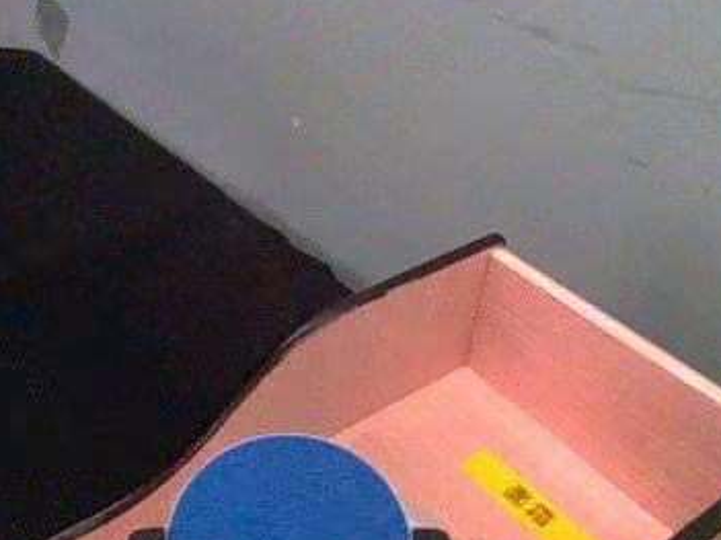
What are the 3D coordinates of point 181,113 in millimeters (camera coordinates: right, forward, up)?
(-129, 578, 113)

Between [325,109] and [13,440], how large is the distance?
0.789 feet

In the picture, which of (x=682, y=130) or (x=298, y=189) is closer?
(x=682, y=130)

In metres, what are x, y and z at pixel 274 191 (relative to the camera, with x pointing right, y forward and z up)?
(-0.057, 0.525, 0.051)

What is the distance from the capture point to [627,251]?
342 mm

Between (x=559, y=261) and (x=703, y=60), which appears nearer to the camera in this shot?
(x=703, y=60)

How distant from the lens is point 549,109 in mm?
343

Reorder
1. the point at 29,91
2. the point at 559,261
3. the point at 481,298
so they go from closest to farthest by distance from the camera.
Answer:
1. the point at 481,298
2. the point at 559,261
3. the point at 29,91

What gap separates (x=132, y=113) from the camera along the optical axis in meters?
0.639

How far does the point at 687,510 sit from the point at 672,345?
0.105m

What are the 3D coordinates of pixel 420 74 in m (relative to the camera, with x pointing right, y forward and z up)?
(0.027, 0.390, 0.091)

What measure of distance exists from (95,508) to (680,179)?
273 millimetres

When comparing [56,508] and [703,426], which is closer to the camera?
[703,426]

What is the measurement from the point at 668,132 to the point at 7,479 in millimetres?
311

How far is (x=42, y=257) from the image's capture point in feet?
1.592

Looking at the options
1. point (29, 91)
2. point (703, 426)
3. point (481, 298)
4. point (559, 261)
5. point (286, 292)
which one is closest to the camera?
point (703, 426)

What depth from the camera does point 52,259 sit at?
484mm

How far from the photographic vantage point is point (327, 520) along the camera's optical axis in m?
0.153

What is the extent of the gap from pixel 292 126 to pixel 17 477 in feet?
0.823

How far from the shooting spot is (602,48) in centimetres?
31.5

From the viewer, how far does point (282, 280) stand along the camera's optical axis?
0.483 meters

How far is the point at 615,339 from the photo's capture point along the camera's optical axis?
25.2 centimetres

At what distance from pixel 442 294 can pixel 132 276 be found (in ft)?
0.850
